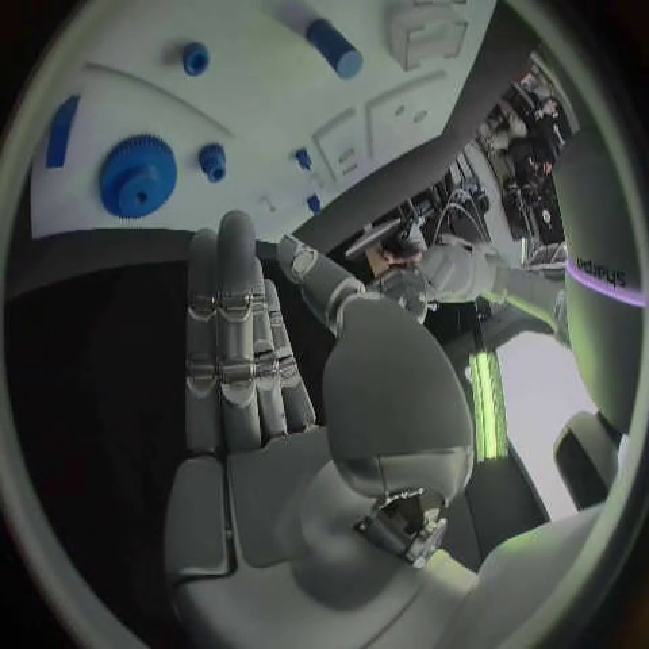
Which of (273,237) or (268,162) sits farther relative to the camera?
(273,237)

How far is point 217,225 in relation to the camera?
0.199 meters

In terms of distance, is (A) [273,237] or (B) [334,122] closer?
(B) [334,122]

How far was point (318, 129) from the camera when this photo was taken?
15.1cm

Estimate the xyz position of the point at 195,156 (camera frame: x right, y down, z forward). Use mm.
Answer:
(-100, -109, 104)

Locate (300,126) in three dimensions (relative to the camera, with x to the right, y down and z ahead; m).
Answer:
(-0.018, -0.154, 0.138)

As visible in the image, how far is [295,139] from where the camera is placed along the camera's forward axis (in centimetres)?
15.2

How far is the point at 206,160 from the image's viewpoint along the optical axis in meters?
0.105

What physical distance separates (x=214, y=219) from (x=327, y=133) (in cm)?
15.3

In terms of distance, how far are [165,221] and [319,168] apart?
0.197 meters

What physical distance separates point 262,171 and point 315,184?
0.105m

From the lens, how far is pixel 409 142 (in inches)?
8.81

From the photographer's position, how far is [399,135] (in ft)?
0.654

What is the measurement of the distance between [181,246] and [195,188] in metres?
0.088

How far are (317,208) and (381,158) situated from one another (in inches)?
5.29

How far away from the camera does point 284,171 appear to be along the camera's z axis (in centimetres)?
18.8

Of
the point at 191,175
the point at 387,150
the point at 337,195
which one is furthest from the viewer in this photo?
the point at 337,195

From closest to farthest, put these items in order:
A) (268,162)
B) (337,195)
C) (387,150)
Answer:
(268,162) → (387,150) → (337,195)

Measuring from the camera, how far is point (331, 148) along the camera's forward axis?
17.9 cm

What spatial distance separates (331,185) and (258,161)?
6.19 inches

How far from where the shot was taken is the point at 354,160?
8.78 inches

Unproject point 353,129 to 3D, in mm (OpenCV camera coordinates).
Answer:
(40, -179, 163)

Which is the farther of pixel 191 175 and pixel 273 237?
pixel 273 237
